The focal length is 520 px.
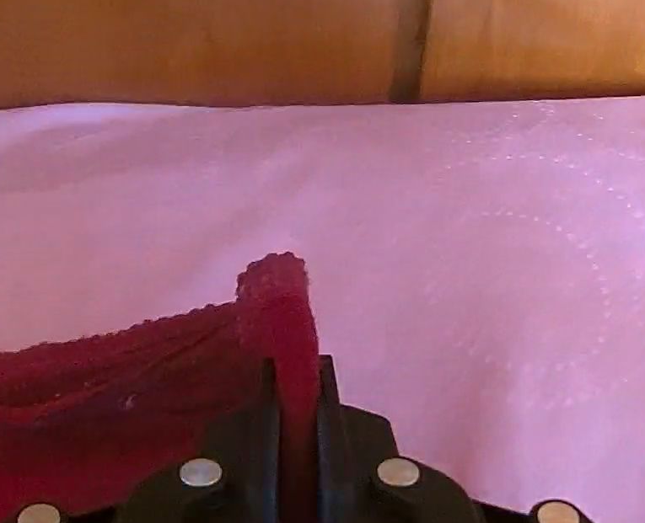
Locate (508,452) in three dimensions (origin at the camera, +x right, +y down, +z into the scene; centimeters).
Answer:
(7.2, 7.4, 18.3)

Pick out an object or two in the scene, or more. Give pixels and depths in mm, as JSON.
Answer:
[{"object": "glossy wooden panelled wardrobe", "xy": [164, 19], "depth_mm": 327}]

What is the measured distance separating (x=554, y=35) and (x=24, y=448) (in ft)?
1.46

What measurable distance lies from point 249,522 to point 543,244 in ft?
0.77

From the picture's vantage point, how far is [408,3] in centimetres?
34.3

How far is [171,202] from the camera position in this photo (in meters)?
0.27

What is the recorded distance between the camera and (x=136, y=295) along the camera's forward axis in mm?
233

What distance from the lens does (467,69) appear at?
1.283ft

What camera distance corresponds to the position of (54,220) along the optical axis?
0.869 feet

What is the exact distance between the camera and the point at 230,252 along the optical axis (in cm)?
25.2

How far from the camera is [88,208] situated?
27.1cm

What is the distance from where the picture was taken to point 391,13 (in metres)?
0.35

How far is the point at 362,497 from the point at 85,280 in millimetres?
205

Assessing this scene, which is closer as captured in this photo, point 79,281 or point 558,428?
point 558,428

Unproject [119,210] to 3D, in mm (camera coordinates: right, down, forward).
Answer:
(-111, -28, 270)

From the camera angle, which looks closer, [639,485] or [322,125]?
[639,485]

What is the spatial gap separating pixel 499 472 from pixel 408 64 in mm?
310

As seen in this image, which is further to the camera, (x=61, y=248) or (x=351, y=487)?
(x=61, y=248)
